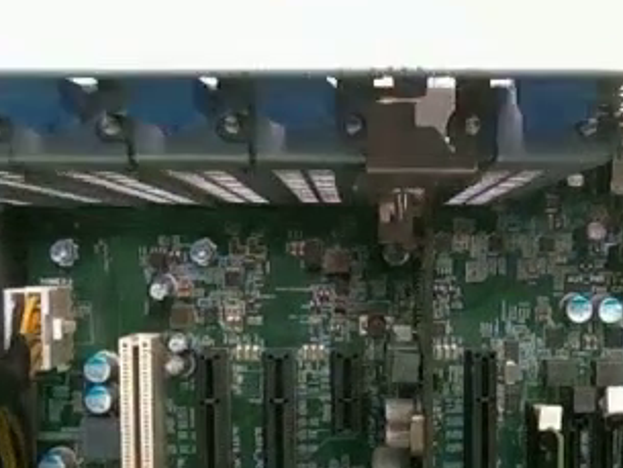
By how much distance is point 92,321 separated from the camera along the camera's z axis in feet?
0.82

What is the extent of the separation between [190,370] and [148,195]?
0.06 m

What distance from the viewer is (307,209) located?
249mm

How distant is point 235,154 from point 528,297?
13.3 centimetres

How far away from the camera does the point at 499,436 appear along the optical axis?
0.24m

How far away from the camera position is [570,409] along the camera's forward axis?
227 mm

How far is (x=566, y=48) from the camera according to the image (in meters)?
0.10

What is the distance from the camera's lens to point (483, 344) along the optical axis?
0.24 meters

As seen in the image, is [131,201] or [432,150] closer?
[432,150]

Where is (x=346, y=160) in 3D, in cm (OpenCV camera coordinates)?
(0.6, -1.3, 14.2)

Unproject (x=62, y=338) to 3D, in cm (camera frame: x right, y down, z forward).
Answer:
(-7.2, 3.1, 24.0)

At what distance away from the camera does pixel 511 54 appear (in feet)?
0.32

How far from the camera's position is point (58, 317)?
0.24 metres

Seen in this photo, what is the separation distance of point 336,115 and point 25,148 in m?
0.05

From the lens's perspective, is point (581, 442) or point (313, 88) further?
point (581, 442)

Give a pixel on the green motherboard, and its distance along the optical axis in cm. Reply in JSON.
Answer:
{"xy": [278, 422], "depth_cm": 24.6}

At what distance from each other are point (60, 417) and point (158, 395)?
1.30 inches

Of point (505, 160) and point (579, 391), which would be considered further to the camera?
point (579, 391)
